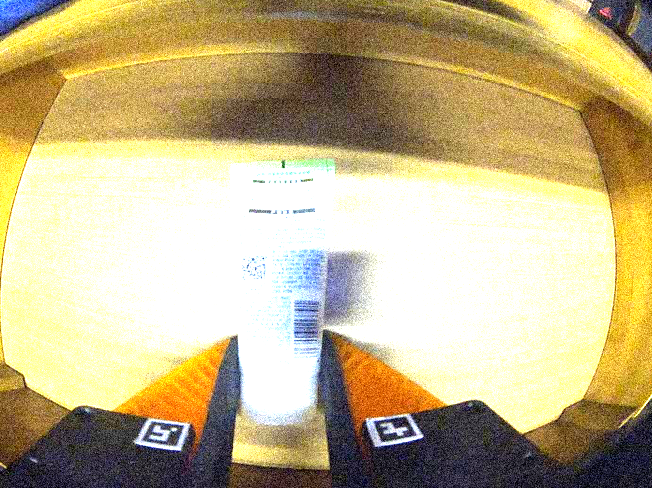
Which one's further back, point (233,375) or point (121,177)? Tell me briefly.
point (121,177)

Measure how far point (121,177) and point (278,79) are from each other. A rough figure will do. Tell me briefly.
Around 112mm, point to point.

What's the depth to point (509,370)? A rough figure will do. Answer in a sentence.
That's 157mm.

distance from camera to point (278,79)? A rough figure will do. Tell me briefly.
Depth: 153mm.

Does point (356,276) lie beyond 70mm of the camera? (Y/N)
Y.

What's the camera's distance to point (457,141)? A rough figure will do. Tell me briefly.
Close to 161mm.

